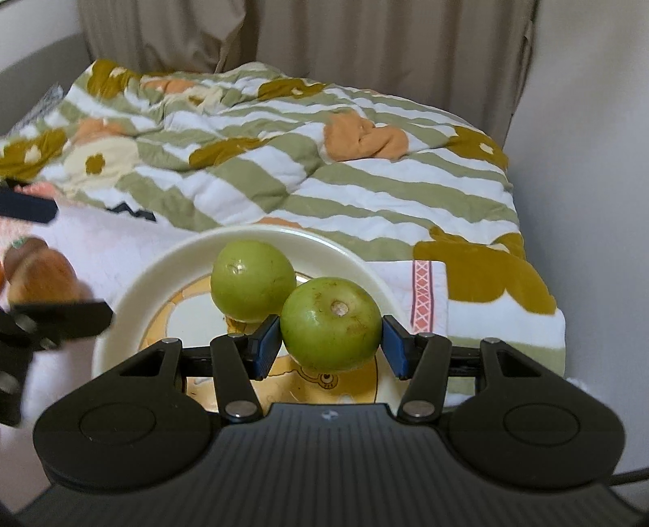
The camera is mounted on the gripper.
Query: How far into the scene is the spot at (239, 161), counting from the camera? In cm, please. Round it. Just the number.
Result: 57
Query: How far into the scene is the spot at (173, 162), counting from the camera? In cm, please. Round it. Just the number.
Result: 64
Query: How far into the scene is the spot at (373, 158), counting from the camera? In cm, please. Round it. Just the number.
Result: 71
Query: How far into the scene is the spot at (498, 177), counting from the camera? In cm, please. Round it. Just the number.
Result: 67
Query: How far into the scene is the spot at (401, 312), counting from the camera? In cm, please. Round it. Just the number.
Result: 18
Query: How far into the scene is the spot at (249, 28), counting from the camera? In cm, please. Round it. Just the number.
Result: 99
